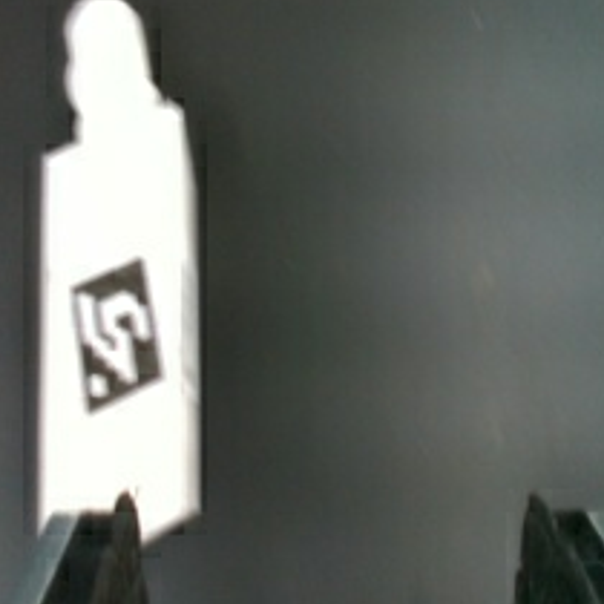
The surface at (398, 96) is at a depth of 17.6 centimetres.
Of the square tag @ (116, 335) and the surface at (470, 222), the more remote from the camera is the surface at (470, 222).
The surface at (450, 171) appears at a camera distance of 17.5 centimetres.
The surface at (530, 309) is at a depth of 17.2 centimetres.
